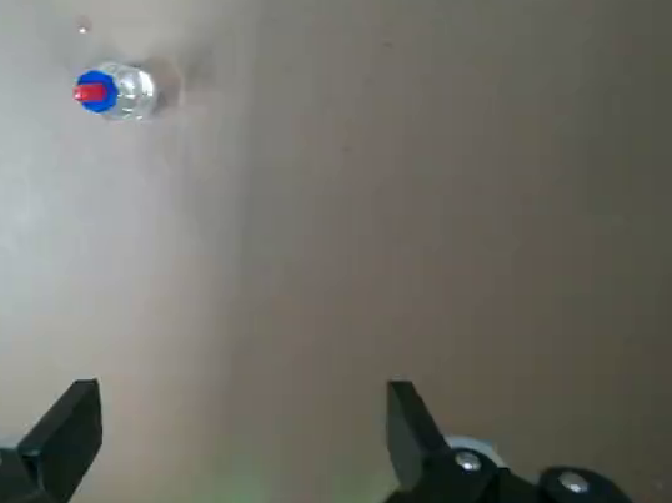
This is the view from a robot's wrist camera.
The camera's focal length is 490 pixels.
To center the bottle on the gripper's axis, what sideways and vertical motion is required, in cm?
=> 13.0 cm left and 13.4 cm up
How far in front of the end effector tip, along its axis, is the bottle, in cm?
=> 28.7 cm
